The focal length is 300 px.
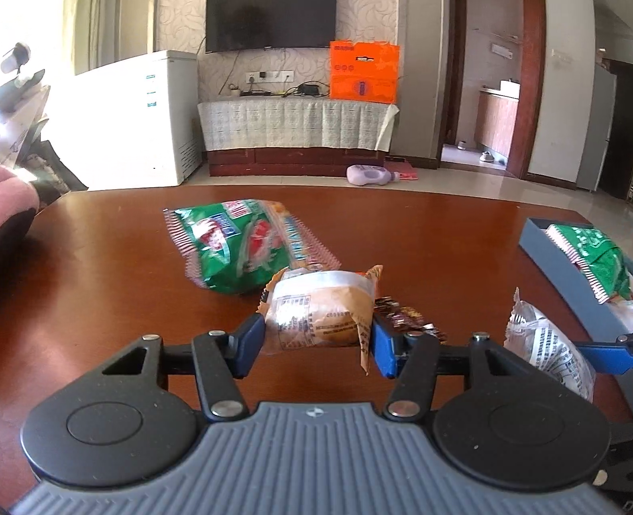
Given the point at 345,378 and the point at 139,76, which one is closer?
the point at 345,378

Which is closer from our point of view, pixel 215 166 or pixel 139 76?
pixel 139 76

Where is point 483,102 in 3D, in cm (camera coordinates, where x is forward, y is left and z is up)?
(284.9, -202.4, 186.2)

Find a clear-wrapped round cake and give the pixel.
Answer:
(318, 315)

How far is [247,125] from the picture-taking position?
5.395 ft

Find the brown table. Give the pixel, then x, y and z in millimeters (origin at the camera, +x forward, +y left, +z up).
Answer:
(437,238), at (339, -145, 22)

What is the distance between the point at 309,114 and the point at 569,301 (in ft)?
5.44

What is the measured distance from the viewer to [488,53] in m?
2.56

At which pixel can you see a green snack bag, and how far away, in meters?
(241, 246), 0.227 meters

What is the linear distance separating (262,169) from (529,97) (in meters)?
2.40

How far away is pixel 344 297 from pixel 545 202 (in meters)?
2.44

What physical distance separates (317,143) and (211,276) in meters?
1.66

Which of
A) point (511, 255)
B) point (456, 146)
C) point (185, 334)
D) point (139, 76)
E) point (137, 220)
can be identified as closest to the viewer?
point (185, 334)

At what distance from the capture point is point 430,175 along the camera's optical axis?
2014mm

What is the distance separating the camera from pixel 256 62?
175.5 cm

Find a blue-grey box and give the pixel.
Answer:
(557, 274)

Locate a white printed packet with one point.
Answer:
[553,351]

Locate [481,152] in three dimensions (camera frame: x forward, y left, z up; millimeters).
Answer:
(3100, -2020, 1276)

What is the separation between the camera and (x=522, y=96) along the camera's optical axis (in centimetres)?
194.7

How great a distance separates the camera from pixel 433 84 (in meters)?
1.80

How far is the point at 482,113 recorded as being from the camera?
2919 millimetres

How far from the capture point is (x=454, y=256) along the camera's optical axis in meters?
0.31
